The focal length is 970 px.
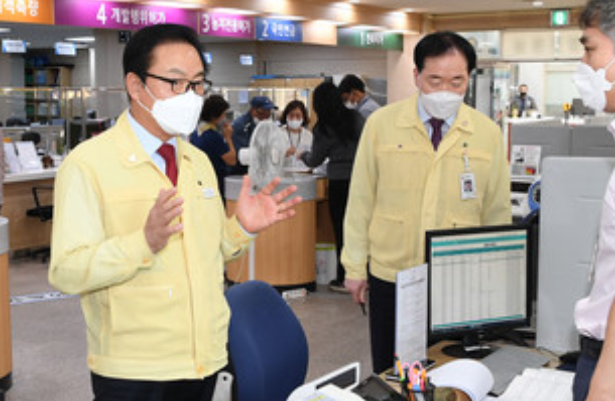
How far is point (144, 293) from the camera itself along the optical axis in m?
2.40

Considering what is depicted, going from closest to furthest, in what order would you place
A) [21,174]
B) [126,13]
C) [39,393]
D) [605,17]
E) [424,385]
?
[605,17]
[424,385]
[39,393]
[21,174]
[126,13]

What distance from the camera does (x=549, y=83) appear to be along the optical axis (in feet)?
76.8

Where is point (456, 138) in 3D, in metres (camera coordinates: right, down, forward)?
(0.53, -0.22, 3.51)

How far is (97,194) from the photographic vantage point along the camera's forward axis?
7.97 ft

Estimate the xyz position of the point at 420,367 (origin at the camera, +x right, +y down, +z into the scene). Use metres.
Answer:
(0.31, 0.46, 2.71)

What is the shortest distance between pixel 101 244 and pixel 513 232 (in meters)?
1.63

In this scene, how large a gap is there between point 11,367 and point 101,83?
8.93m

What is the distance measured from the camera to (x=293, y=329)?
3179 millimetres

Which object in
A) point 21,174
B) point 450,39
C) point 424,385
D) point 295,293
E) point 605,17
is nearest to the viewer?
point 605,17

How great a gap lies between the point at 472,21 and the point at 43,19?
34.7 feet

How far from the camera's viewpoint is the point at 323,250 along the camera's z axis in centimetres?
877

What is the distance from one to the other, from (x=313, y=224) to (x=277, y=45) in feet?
45.4

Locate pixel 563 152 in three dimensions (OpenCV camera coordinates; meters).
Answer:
(1.45, -0.27, 5.69)

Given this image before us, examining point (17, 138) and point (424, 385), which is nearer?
point (424, 385)

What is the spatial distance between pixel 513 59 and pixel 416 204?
57.0 ft

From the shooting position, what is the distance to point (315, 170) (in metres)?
9.25

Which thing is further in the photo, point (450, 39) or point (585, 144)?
point (585, 144)

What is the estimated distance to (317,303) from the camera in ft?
26.5

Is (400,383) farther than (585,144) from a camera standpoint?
No

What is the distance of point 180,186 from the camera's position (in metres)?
2.55

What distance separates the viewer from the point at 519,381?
294 cm

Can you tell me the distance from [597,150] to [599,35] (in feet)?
10.3
